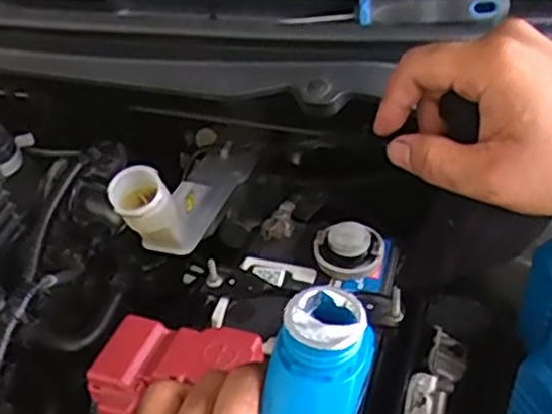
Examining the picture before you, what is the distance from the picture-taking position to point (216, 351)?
45.5cm

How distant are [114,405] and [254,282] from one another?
0.144m

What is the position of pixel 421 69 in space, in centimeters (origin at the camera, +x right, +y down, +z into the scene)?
(6.9, -6.5, 33.5)

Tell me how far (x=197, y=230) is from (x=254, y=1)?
0.666 feet

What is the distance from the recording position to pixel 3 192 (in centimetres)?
61.5

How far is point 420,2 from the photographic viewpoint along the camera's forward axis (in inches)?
18.01

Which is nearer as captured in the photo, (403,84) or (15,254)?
(403,84)

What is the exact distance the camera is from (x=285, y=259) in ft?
1.824

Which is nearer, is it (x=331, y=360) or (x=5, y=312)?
(x=331, y=360)

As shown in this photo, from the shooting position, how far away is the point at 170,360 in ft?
1.491

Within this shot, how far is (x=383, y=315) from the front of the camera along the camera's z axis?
1.683 feet

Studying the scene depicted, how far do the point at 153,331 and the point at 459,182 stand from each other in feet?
0.785

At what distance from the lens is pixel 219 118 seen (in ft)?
2.331

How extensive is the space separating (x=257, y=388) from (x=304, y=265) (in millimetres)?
249

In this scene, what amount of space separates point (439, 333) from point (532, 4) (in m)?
0.247

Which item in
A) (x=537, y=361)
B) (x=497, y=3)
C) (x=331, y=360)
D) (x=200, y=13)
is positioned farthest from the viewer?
(x=200, y=13)

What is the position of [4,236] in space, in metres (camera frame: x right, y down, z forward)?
(-0.233, 0.026, 0.627)

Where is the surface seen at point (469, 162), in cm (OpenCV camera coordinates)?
(9.0, -2.1, 32.4)

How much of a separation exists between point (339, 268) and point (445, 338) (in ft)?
0.314

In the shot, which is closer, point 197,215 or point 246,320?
point 246,320

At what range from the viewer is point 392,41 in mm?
466

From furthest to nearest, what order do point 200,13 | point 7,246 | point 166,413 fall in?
point 7,246
point 200,13
point 166,413

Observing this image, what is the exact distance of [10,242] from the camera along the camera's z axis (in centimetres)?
63.7
